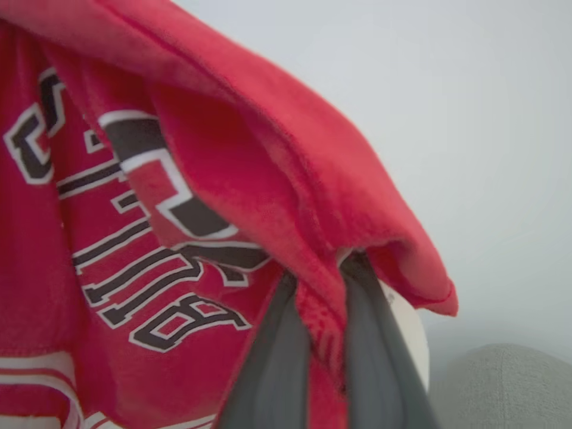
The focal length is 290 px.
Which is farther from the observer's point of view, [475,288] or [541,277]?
[475,288]

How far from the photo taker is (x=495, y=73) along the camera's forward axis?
0.350 metres

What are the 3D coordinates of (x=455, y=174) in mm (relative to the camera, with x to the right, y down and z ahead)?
(242, -56, 398)

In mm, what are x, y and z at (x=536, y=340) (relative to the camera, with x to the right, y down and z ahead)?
(399, 202, 426)

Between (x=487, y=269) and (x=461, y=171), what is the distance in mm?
169

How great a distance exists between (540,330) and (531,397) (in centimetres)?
17.3

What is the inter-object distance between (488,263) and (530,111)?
0.229 metres

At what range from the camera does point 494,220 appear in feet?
1.354

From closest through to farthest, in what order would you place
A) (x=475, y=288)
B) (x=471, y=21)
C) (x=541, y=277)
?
(x=471, y=21) < (x=541, y=277) < (x=475, y=288)

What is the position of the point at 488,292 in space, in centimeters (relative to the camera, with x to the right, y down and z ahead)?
(32.5, 12.6, 44.1)

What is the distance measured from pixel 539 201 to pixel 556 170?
0.046 m

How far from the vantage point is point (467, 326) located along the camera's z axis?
0.456 meters

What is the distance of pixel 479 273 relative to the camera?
0.443 meters

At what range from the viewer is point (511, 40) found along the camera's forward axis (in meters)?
0.340

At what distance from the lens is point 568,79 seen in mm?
320

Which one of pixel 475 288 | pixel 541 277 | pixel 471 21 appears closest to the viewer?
pixel 471 21

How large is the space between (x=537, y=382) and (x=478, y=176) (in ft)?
0.874

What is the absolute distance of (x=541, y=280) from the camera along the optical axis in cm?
40.0

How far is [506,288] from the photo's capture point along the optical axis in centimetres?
42.8

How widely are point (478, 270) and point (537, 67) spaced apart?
29.9 cm

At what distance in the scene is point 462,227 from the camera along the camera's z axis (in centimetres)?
43.5

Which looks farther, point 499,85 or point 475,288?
point 475,288
